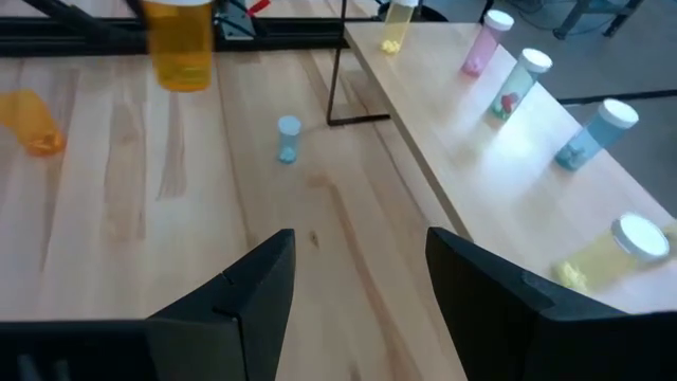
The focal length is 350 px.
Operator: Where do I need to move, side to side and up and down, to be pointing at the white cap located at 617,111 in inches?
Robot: Right by 8.1 inches, up by 0.8 inches.
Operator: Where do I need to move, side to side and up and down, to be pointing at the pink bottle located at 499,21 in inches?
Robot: Right by 5.7 inches, up by 3.6 inches.
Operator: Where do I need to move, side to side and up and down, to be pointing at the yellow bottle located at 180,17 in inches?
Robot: Left by 4.1 inches, up by 3.1 inches.
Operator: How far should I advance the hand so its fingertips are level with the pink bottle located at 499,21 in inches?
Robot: Roughly 10.5 inches.
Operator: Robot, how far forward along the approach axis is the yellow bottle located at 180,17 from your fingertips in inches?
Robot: Roughly 5.2 inches.
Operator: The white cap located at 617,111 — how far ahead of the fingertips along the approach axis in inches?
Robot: Roughly 6.7 inches.
